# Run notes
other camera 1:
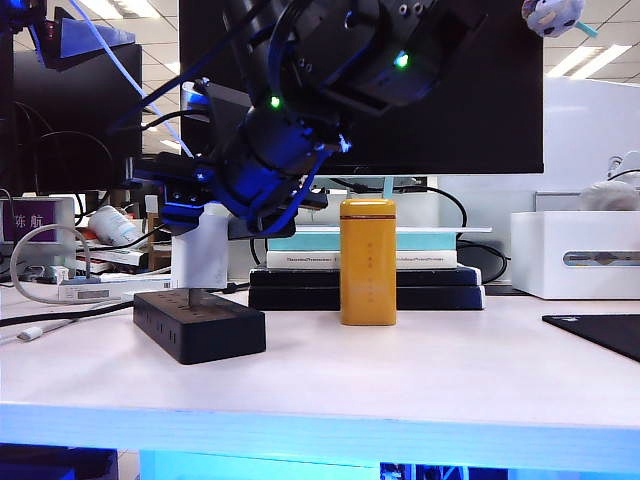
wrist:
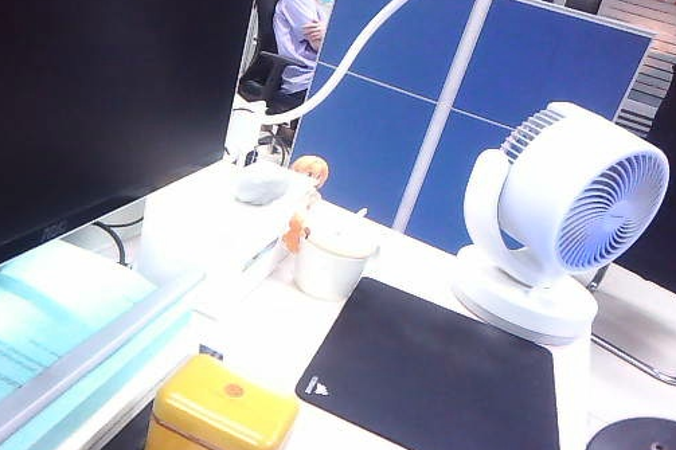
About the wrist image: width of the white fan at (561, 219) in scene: 22 cm.
